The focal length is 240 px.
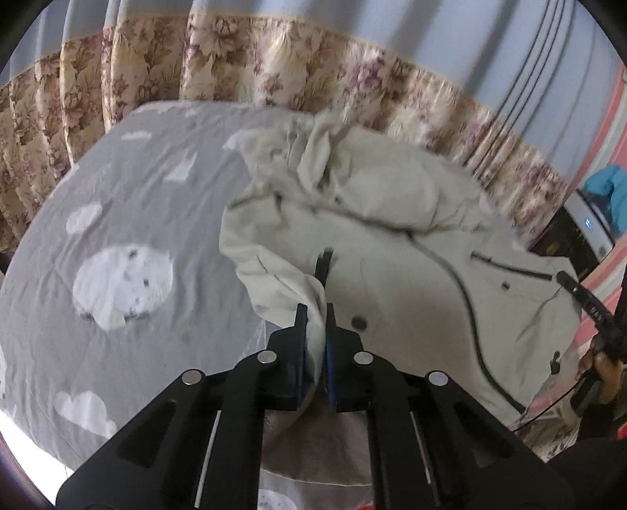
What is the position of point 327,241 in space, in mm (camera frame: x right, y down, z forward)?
(15, -12, 261)

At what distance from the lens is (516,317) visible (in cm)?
27.9

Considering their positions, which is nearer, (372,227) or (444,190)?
(372,227)

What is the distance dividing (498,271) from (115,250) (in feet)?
1.822

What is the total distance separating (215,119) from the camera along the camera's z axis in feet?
1.363

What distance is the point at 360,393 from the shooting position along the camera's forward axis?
62 millimetres

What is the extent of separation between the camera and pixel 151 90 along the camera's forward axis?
448 mm

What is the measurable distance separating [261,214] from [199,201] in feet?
0.259

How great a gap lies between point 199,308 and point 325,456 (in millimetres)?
154

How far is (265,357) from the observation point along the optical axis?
0.241 ft

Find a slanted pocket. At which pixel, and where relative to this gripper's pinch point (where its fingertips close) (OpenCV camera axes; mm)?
[509, 269], offset (388, 0, 232)

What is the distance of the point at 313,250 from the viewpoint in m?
0.247

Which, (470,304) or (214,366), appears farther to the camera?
(470,304)

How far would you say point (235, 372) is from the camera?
0.065m

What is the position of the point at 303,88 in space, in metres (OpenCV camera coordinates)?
(-0.026, -0.441, 0.546)

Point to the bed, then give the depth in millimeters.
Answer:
[117,195], 224 millimeters

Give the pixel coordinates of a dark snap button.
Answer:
(359, 323)

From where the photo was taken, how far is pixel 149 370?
13.5 centimetres

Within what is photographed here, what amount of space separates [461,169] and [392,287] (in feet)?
2.212

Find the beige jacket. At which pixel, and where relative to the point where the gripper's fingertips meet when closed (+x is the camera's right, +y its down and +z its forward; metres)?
[412, 283], offset (0.110, 0.000, 0.124)

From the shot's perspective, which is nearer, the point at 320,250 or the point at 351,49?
the point at 320,250

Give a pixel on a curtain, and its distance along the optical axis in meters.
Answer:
[274,70], 0.456 meters
